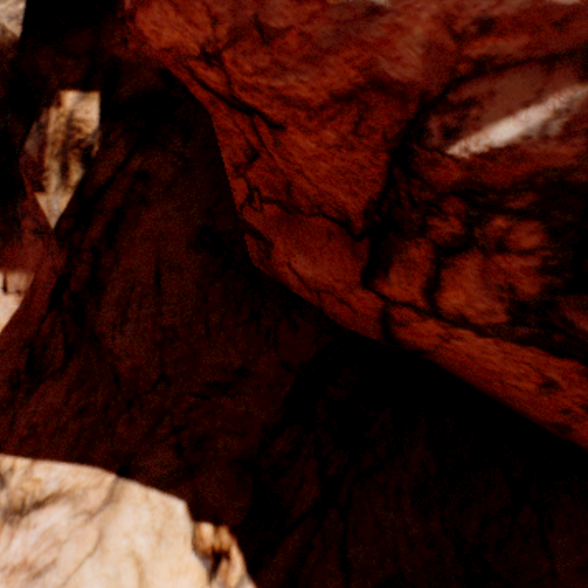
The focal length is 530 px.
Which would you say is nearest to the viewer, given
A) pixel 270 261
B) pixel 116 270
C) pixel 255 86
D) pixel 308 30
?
pixel 308 30

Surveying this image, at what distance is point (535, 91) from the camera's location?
16.0ft

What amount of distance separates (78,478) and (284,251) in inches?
202

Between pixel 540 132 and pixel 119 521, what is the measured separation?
8060 millimetres

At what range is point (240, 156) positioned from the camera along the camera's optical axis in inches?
350

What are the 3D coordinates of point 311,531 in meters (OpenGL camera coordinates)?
(0.21, -3.26, -8.25)

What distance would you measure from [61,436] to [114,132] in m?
6.21

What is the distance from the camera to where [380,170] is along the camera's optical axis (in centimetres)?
636

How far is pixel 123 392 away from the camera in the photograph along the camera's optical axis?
396 inches

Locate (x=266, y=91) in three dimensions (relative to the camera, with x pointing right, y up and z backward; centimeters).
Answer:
(-36, 266, -653)

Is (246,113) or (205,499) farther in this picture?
(205,499)

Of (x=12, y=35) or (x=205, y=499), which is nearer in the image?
(x=205, y=499)

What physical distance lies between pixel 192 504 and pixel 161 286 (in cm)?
393

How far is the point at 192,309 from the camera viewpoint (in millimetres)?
10173

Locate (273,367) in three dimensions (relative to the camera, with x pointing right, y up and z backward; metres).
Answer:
(-0.38, -1.17, -9.42)

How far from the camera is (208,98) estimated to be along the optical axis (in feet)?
26.5

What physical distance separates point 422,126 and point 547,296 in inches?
85.5

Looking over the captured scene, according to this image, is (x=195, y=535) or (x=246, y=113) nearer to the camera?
(x=246, y=113)

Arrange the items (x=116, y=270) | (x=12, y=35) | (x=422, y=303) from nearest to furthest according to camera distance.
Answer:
1. (x=422, y=303)
2. (x=116, y=270)
3. (x=12, y=35)

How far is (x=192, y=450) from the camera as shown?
9.19 metres

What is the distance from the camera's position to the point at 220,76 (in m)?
6.84

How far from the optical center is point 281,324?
9.67m

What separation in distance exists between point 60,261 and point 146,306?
2.68 metres
